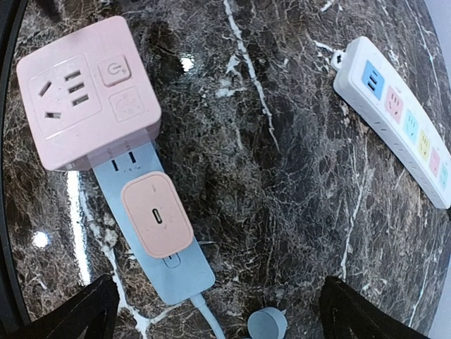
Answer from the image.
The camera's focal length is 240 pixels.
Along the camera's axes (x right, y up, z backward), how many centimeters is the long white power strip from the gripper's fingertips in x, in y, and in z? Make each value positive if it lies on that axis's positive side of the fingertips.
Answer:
(15.5, 14.2, -11.3)
